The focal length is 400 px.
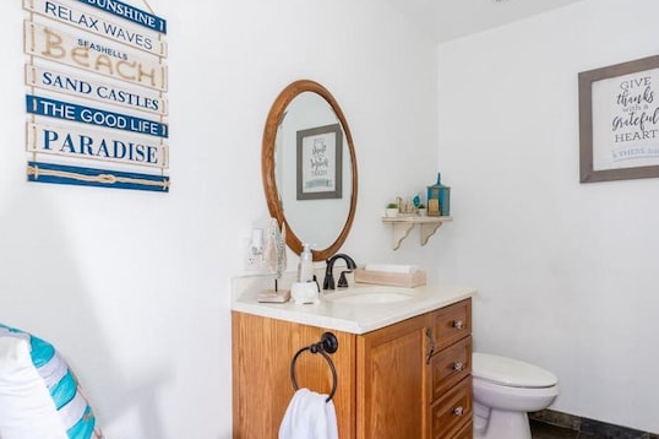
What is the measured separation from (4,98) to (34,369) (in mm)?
707

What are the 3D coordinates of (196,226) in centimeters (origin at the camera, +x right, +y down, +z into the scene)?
(-46, 2, 138)

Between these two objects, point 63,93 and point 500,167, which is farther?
point 500,167

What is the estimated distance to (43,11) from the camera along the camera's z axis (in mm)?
1039

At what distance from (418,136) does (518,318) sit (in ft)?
4.48

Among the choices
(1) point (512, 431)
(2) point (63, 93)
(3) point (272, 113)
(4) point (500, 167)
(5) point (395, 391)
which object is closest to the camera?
(2) point (63, 93)

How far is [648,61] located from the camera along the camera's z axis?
224cm

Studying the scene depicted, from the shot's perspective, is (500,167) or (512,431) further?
(500,167)

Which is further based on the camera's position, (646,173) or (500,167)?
(500,167)

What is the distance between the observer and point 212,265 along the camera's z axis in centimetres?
142

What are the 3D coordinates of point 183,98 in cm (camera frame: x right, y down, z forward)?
(-49, -40, 135)

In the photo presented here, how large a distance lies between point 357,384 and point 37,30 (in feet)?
4.20

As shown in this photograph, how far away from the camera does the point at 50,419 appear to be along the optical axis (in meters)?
0.63

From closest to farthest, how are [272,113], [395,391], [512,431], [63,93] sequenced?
[63,93], [395,391], [272,113], [512,431]

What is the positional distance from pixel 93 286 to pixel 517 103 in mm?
2623

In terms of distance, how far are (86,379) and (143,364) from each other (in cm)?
17

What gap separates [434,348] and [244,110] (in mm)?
1185

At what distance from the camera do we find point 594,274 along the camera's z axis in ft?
7.73

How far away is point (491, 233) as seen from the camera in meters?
2.72

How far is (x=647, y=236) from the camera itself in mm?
2212

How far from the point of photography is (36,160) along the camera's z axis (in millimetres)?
1011

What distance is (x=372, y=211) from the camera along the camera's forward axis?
7.45 feet

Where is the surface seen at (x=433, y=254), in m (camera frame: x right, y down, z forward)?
(0.74, 0.25, 2.85)
